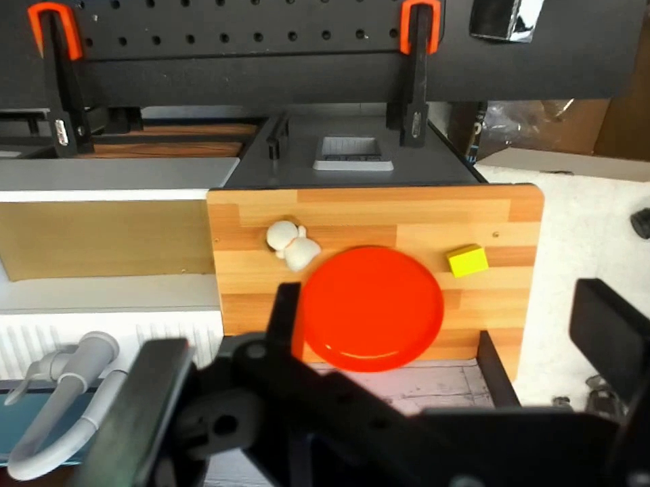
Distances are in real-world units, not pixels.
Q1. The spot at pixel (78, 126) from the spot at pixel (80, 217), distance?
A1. 34.8 cm

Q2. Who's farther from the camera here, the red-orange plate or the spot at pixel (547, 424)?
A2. the red-orange plate

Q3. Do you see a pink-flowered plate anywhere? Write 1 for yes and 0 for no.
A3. 0

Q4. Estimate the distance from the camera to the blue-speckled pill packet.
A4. not found

